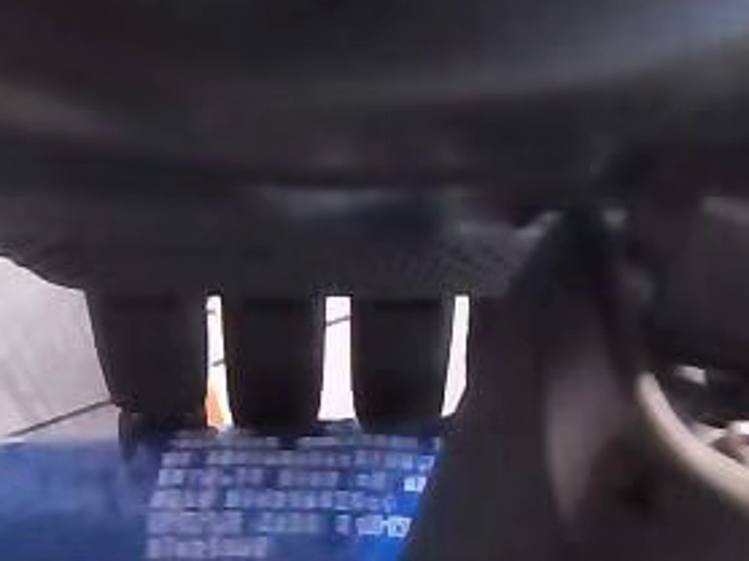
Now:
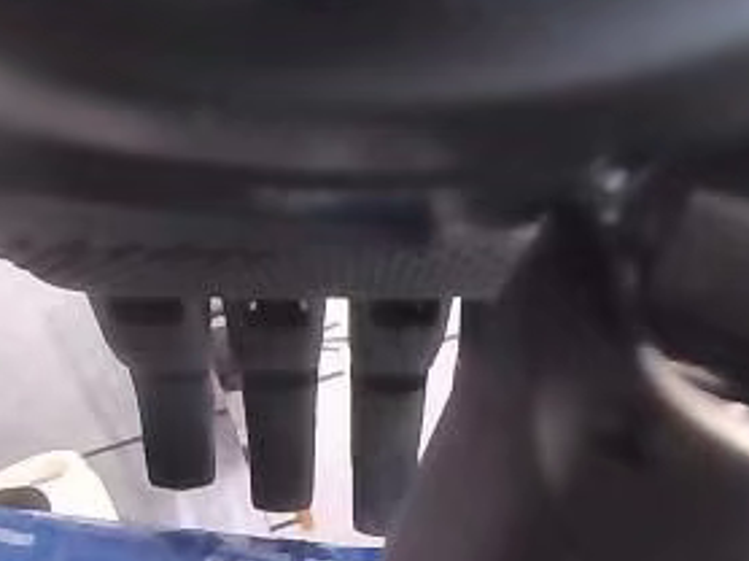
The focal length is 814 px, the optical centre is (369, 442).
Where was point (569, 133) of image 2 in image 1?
on the gripper
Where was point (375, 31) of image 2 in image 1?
on the gripper
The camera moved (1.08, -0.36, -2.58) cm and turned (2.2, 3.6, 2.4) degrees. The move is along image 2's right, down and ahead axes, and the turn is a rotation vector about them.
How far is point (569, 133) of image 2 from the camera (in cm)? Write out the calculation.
In image 1: it moves with the camera, so can't triangulate
Depth by eye ≈ 5.3 cm
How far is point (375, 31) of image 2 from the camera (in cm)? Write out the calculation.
In image 1: it moves with the camera, so can't triangulate
Depth by eye ≈ 4.8 cm
